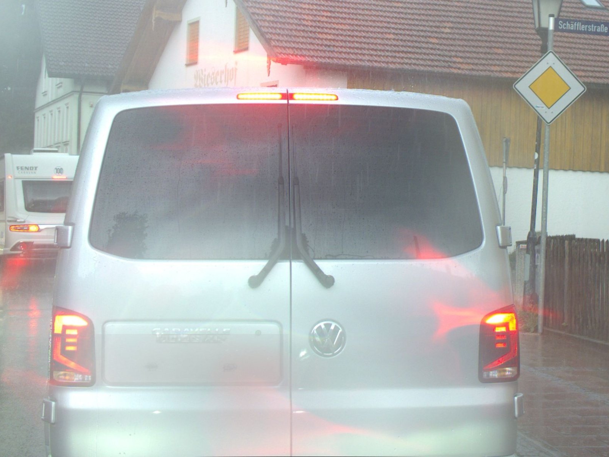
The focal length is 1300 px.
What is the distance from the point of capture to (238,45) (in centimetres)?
3566

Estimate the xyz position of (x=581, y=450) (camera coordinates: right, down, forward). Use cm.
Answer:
(164, 130, 772)

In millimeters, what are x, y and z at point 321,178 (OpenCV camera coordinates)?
(60, -180, 4714)

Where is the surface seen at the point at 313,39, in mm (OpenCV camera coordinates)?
(223, -4489, 31081)

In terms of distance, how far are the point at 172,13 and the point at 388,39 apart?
9.30 m

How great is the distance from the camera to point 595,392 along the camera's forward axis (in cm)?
1000

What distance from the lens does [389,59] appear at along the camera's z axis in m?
31.2

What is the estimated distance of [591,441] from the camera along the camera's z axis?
26.2ft

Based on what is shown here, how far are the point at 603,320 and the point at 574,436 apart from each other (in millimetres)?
5251

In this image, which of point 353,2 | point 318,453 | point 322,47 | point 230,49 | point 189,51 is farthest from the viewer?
point 189,51

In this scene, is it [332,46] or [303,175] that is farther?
[332,46]

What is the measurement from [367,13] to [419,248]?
28.8 meters

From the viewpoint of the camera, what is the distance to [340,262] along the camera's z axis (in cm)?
473

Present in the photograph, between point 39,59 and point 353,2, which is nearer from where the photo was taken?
point 353,2

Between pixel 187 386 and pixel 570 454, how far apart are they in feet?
11.5

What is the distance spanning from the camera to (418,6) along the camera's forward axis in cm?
3423

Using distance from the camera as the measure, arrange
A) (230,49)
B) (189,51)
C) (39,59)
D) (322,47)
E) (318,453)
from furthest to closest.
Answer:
(39,59) > (189,51) > (230,49) > (322,47) > (318,453)

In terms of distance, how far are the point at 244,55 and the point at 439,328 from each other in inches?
1216

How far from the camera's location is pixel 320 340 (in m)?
4.72

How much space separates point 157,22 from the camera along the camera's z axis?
130ft

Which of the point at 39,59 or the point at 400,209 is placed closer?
the point at 400,209

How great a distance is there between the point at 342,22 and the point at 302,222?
28.2 metres

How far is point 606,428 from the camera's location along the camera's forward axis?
837cm
